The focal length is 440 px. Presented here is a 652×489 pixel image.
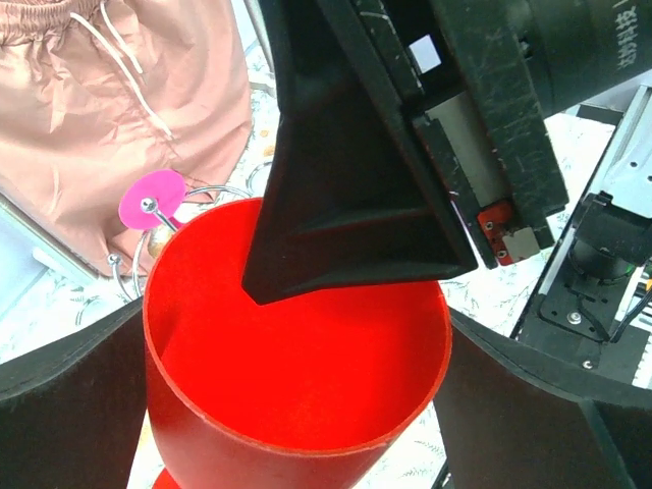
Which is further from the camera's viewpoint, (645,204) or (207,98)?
(207,98)

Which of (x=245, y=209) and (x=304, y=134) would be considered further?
(x=245, y=209)

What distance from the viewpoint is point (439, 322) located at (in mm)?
127

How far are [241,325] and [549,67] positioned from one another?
125 millimetres

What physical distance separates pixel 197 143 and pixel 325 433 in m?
0.65

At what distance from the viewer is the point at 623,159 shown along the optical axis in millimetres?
403

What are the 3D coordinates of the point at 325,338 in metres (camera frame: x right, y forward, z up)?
(0.000, 0.165, -0.035)

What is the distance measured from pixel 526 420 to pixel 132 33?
0.64 metres

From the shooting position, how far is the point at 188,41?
62.4 centimetres

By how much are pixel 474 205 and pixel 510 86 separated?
2.9 centimetres

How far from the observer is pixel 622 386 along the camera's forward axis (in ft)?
0.26

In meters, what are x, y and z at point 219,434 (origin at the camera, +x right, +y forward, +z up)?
(-0.022, 0.088, -0.039)

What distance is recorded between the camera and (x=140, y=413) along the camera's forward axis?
12.4cm

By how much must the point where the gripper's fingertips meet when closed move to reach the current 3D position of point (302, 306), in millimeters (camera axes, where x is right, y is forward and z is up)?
(2, 16, -3)

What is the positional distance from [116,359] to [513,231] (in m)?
0.10

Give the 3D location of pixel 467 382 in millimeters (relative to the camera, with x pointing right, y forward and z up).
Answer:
(34, 109, -34)

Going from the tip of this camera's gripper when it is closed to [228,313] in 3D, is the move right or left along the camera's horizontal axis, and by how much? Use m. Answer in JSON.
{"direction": "left", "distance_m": 0.024}

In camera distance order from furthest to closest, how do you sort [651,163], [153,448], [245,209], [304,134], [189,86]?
[189,86]
[153,448]
[651,163]
[245,209]
[304,134]

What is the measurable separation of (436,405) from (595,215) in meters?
0.39

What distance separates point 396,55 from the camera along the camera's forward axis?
8.5cm

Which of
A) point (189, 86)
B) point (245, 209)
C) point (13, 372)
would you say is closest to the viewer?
point (13, 372)

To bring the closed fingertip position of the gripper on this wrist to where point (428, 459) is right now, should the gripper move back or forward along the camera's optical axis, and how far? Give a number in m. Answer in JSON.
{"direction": "forward", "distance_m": 0.333}

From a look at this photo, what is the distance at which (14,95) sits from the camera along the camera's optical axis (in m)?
0.46

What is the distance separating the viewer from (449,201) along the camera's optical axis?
107 mm

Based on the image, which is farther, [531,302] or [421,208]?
[531,302]

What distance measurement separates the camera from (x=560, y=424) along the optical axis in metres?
0.07

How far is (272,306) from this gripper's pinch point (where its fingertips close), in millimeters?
19
